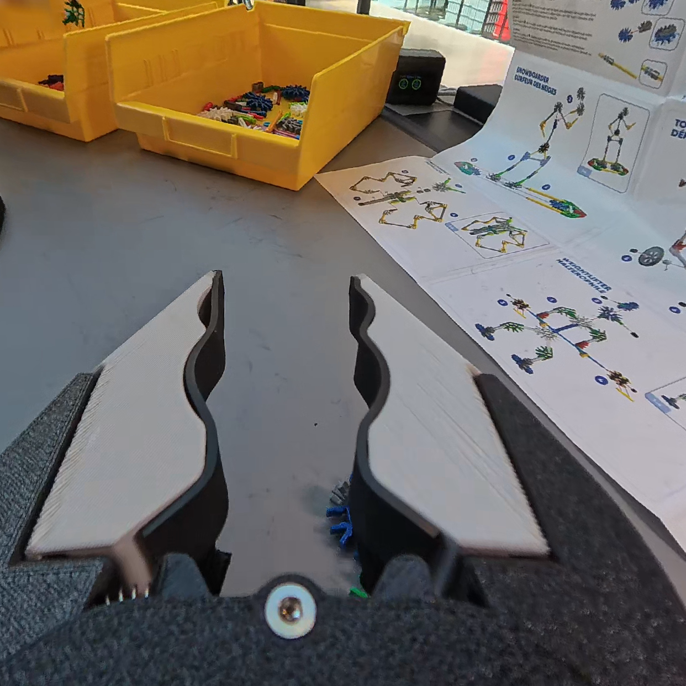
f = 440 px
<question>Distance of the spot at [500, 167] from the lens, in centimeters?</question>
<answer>47.0 centimeters.</answer>
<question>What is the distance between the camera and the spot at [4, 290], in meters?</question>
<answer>0.273 meters.</answer>
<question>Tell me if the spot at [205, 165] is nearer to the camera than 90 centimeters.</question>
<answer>Yep.</answer>
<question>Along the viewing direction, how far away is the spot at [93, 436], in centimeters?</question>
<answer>7.5 centimeters.</answer>
